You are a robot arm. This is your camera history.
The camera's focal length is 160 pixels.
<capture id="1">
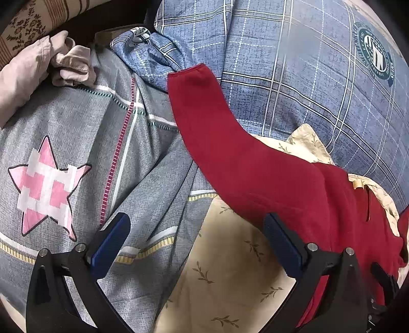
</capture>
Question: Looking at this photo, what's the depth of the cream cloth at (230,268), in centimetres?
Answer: about 11.8 centimeters

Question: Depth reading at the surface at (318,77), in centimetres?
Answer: about 18.3 centimeters

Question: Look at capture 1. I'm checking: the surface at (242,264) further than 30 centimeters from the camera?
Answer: no

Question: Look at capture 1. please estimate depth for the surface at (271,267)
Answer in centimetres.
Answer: about 11.5 centimeters

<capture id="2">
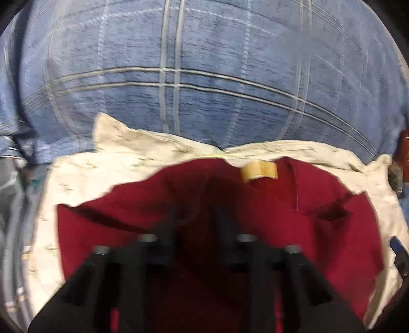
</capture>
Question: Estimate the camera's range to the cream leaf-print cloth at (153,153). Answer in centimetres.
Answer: about 16.3 centimeters

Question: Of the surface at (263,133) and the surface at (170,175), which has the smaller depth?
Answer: the surface at (170,175)

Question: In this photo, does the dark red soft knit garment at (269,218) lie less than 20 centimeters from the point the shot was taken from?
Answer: yes

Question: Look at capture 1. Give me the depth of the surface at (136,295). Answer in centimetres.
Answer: about 9.5 centimeters

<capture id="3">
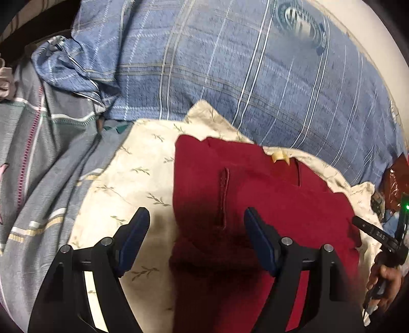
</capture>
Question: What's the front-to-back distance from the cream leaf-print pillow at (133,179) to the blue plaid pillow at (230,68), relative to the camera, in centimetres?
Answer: about 6.2 centimeters

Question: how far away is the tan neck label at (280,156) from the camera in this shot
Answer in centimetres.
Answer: about 25.6 centimeters

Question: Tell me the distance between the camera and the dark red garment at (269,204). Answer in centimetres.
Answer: about 15.1 centimeters

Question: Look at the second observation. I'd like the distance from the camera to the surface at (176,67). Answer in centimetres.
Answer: about 12.8 centimeters

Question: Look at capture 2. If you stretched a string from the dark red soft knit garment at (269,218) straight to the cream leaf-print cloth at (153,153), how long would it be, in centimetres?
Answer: about 13.1 centimeters

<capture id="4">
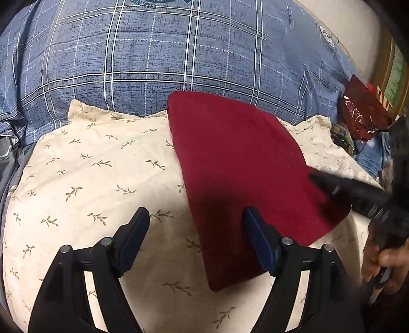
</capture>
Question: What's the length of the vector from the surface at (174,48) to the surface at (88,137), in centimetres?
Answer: about 22.4 centimeters

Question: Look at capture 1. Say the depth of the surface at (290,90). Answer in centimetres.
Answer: about 21.1 centimeters

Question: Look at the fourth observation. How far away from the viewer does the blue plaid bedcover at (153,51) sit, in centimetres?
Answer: about 22.5 centimeters

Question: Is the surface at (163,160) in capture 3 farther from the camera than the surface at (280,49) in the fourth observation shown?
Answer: no

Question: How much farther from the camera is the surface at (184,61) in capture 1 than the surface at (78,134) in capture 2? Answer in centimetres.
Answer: 6.6 centimeters

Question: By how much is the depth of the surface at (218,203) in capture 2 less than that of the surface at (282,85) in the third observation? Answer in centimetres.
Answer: 11.3 centimeters

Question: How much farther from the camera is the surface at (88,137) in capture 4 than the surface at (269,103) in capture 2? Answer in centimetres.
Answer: 6.5 centimeters

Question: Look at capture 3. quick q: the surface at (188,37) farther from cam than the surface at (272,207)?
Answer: yes

